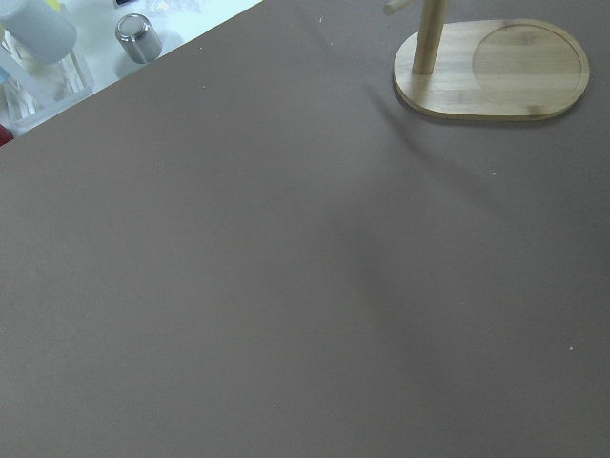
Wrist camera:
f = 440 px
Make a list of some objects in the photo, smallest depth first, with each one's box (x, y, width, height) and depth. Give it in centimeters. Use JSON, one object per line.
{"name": "wooden mug stand", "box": [394, 0, 196, 121], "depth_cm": 51.1}
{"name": "white cup", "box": [0, 0, 77, 64], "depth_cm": 61.7}
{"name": "red object", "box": [0, 125, 14, 21], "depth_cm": 67.0}

